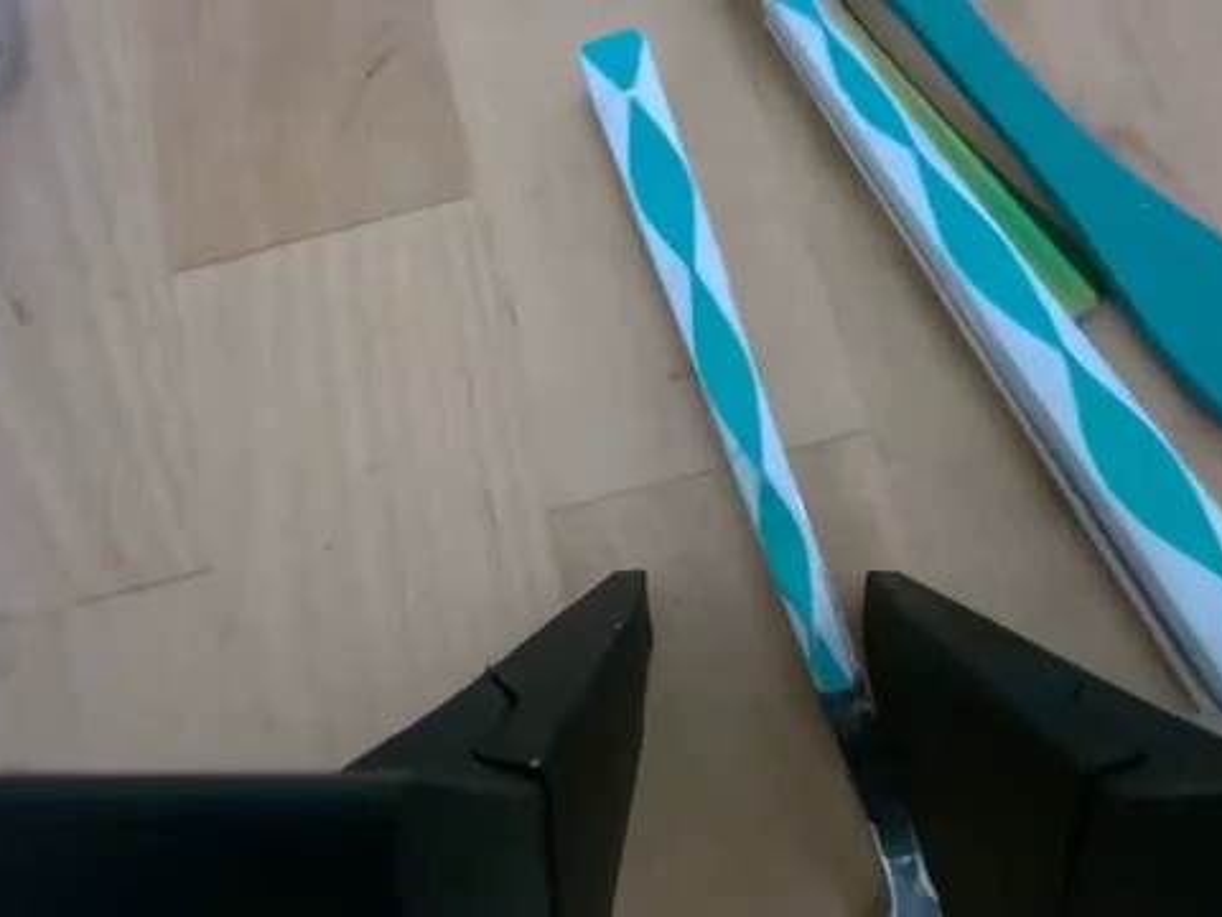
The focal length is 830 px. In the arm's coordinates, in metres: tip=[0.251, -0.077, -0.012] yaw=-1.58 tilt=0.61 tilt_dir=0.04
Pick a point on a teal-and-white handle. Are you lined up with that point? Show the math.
Teal-and-white handle: at (815, 612)
Spot straight below the gripper: (751, 602)
Error right in the image: about 0.007 m
Error up in the image: about -0.003 m
Image right, in the arm's axes = (cos(yaw), sin(yaw)) = (cos(-1.58), sin(-1.58)) = (-0.009, -1.000)
Image up, in the arm's axes = (-sin(yaw), cos(yaw)) = (1.000, -0.009)
Move = error right * image right + error up * image up = 0.007 * (-0.009, -1.000) + (-0.003) * (1.000, -0.009) = (-0.003, -0.007) m
Target = tip + move = (0.251, -0.077) + (-0.003, -0.007) = (0.248, -0.084) m
Distance to move = sqrt((-0.003)^2 + (-0.007)^2) = 0.008 m
Lined up (within 0.02 m)? 0.008 < 0.02, so yes
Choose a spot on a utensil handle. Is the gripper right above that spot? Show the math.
Utensil handle: at (706, 357)
Spot straight below the gripper: (751, 602)
Error right in the image: about -0.005 m
Error up in the image: about 0.028 m
Image right, in the arm's axes = (cos(yaw), sin(yaw)) = (cos(-1.58), sin(-1.58)) = (-0.009, -1.000)
Image up, in the arm's axes = (-sin(yaw), cos(yaw)) = (1.000, -0.009)
Move = error right * image right + error up * image up = -0.005 * (-0.009, -1.000) + 0.028 * (1.000, -0.009) = (0.028, 0.005) m
Target = tip + move = (0.251, -0.077) + (0.028, 0.005) = (0.279, -0.072) m
Distance to move = sqrt(0.028^2 + 0.005^2) = 0.028 m
Lined up (within 0.02 m)? 0.028 >= 0.02, so no
